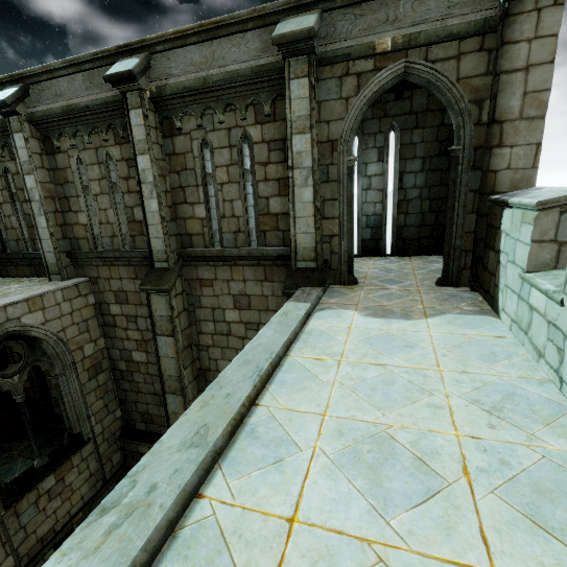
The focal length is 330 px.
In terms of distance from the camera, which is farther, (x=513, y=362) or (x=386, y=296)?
(x=386, y=296)

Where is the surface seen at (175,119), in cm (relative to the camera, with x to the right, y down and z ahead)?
(-242, -365, 761)

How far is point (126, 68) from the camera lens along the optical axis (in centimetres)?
691

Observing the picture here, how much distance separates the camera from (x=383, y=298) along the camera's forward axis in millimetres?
6193

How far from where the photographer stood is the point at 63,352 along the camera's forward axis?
8.79m

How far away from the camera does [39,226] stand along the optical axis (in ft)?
30.0

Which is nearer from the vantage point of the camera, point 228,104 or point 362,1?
point 362,1

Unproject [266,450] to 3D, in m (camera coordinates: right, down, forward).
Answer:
(-0.13, 1.33, 2.58)

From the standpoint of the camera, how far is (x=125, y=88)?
7273 mm

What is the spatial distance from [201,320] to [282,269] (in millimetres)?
2723

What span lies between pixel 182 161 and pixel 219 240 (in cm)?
200

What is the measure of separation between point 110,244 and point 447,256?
833 centimetres

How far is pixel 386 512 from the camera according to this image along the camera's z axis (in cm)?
202

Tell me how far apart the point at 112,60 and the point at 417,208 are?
825 centimetres

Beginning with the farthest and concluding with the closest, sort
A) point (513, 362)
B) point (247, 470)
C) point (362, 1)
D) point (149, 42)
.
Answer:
point (149, 42), point (362, 1), point (513, 362), point (247, 470)

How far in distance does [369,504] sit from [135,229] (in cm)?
848

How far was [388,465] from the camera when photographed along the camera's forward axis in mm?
2382

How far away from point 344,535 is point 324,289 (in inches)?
197

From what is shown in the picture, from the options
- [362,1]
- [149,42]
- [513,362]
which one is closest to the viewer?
[513,362]

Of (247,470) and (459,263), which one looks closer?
(247,470)

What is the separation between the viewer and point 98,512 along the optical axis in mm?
2002

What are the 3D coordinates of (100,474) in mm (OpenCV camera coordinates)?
(-5653, 5922, 9882)

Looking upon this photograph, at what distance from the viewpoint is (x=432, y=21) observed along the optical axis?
5777 mm
